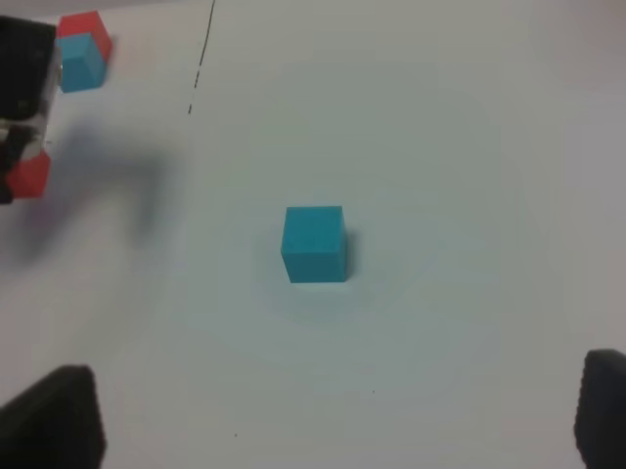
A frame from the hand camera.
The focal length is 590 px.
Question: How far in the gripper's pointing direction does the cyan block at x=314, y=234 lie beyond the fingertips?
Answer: Still 0.278 m.

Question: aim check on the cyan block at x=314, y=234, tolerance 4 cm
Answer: No.

